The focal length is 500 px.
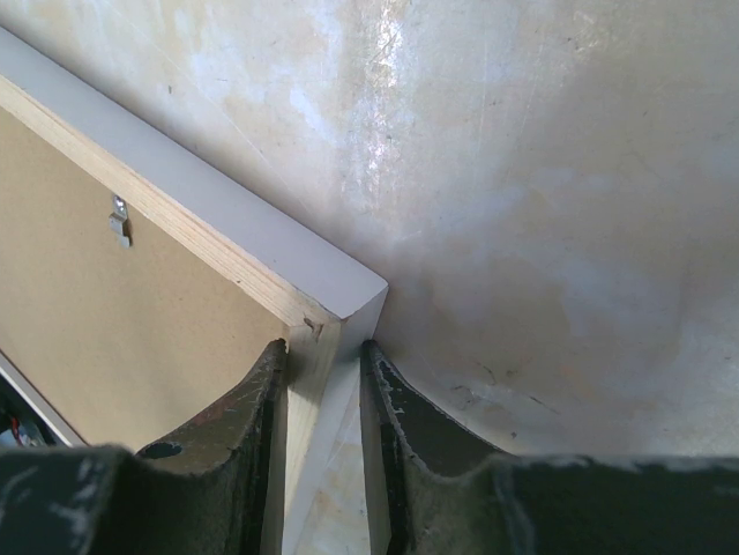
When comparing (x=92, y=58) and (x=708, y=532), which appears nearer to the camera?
(x=708, y=532)

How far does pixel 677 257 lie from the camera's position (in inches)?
3.57

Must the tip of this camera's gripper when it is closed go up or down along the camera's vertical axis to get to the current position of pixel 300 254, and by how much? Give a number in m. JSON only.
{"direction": "up", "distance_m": 0.027}

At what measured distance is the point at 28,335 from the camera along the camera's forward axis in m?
0.342

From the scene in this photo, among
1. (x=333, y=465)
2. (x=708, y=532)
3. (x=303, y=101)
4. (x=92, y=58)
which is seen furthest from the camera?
(x=333, y=465)

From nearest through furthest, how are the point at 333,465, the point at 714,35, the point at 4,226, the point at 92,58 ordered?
1. the point at 714,35
2. the point at 92,58
3. the point at 333,465
4. the point at 4,226

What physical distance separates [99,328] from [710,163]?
0.261 m

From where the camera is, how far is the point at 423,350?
0.452ft

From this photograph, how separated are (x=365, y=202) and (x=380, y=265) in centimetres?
1.7

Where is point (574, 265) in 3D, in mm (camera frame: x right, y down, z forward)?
(41, -2, 102)

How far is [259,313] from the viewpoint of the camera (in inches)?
6.21

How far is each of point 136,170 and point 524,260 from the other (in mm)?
112

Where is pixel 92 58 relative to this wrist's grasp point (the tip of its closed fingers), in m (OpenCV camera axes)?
(-0.082, -0.096, 0.016)

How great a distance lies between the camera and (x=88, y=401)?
1.062ft

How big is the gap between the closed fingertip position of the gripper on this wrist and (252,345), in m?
0.035

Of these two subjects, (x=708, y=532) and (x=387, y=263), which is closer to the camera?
(x=708, y=532)

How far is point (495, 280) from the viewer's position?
114mm

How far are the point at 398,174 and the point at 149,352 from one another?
0.163 metres

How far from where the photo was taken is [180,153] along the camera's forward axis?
0.505 ft

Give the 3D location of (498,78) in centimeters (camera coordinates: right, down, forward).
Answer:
(2.4, -3.7, 9.4)

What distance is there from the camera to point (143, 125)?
0.161 m

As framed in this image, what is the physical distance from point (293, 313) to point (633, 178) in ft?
0.268

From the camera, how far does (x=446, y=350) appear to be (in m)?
0.133

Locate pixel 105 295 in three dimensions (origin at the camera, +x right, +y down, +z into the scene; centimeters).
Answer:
(-12.3, 0.8, 22.5)

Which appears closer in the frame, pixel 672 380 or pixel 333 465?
pixel 672 380

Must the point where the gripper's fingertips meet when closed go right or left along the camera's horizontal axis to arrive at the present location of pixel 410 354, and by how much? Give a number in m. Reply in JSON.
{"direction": "right", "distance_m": 0.023}
